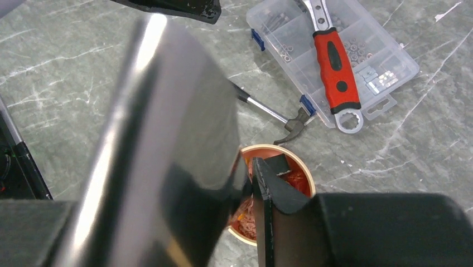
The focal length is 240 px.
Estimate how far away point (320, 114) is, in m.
0.297
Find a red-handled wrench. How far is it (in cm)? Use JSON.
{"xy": [337, 76], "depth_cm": 28.4}
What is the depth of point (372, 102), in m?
0.293
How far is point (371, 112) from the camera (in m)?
0.294
